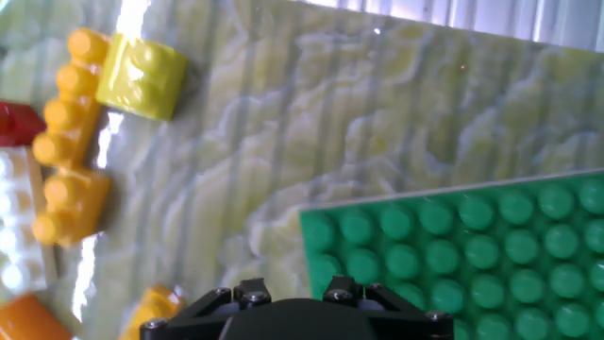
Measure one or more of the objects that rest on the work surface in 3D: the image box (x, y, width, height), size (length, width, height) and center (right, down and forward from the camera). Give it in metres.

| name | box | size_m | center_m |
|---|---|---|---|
| yellow toy block | [95, 34, 92, 87] | [0.063, 0.062, 0.057] | [-0.143, -0.081, 0.378] |
| yellow toy block | [32, 168, 78, 80] | [0.064, 0.031, 0.060] | [-0.200, 0.031, 0.382] |
| yellow toy block | [32, 28, 77, 140] | [0.121, 0.032, 0.040] | [-0.200, -0.063, 0.389] |

